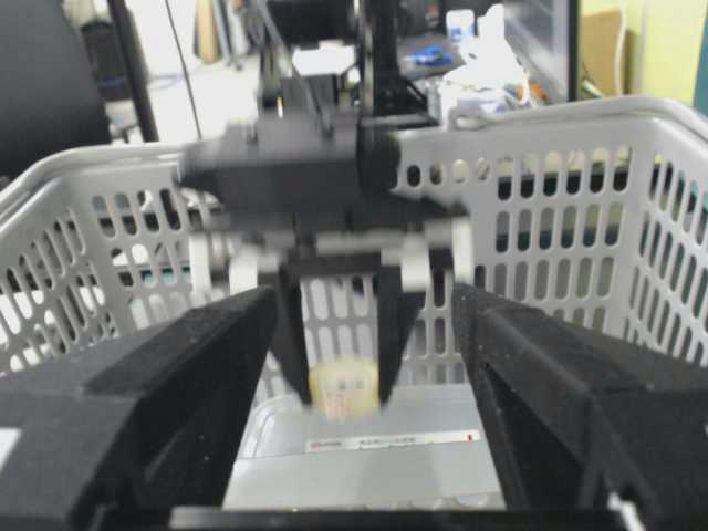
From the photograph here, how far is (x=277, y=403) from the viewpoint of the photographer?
48.2 cm

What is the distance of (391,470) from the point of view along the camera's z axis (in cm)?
39.1

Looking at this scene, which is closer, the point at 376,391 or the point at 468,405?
the point at 376,391

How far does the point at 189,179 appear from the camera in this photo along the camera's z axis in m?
0.294

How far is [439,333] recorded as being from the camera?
0.441 meters

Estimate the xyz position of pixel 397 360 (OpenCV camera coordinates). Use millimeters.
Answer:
(22, 38, 321)

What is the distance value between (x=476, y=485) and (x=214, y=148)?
219 mm

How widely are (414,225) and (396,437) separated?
0.624 feet

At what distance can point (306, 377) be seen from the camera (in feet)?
1.076

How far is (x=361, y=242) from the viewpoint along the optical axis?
312 mm

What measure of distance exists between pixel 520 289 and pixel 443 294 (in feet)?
0.153

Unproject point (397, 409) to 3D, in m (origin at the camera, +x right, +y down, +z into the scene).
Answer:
(0.032, 0.088, 0.472)

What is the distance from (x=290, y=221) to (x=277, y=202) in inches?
0.54

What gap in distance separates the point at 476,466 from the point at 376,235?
0.153 m

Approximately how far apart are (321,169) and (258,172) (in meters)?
0.025

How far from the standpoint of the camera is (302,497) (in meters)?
0.382

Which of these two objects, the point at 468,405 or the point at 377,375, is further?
the point at 468,405

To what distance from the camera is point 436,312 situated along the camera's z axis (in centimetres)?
44.3

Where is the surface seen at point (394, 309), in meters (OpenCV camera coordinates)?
(0.019, 0.014, 0.312)

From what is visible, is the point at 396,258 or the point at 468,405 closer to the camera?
the point at 396,258

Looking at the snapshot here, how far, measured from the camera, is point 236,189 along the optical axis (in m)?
0.288
